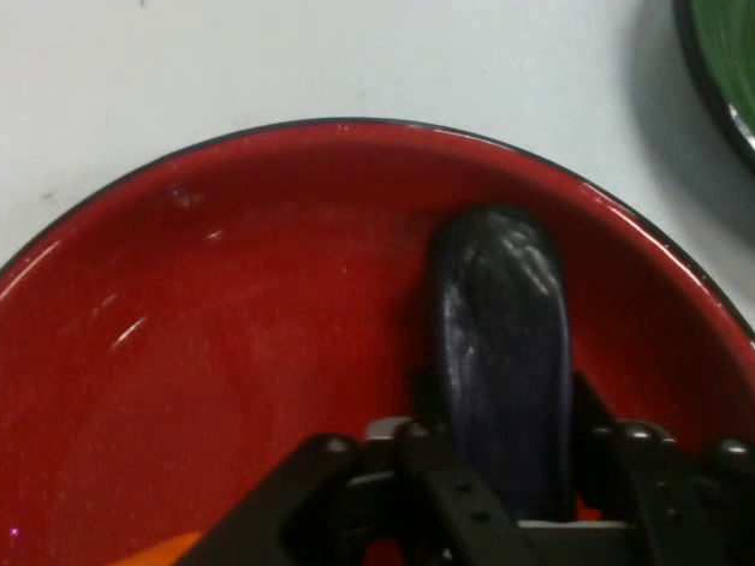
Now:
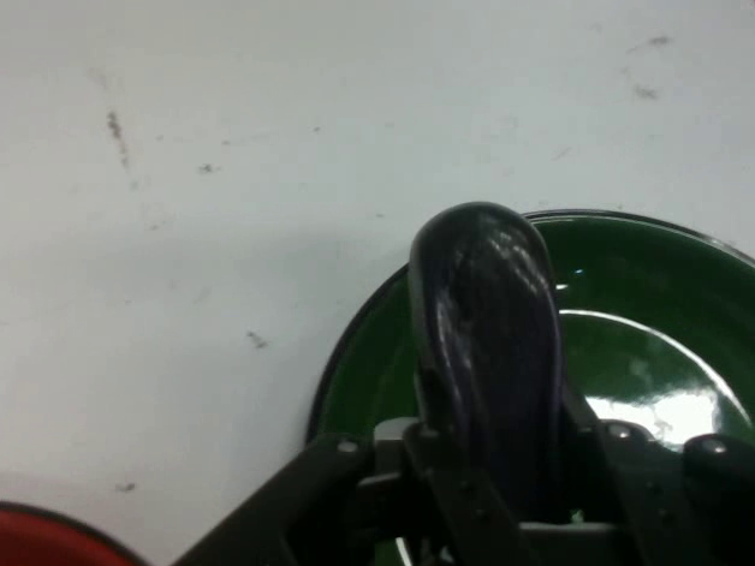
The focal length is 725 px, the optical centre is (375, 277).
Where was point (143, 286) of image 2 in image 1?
out of view
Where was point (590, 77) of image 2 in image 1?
out of view
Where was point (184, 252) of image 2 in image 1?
out of view
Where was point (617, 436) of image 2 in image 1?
on the gripper
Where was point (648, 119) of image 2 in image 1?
out of view
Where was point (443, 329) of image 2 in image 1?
moved
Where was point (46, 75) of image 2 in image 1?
out of view
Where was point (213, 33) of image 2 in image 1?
out of view
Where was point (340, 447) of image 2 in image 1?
on the gripper
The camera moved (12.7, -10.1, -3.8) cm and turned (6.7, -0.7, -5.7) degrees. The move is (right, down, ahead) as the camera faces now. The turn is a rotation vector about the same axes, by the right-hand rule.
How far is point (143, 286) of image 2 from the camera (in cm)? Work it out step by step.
In image 1: out of view, so can't triangulate
Depth ≈ 32.4 cm
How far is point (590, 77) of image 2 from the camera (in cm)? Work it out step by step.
In image 1: out of view, so can't triangulate
Depth ≈ 37.1 cm
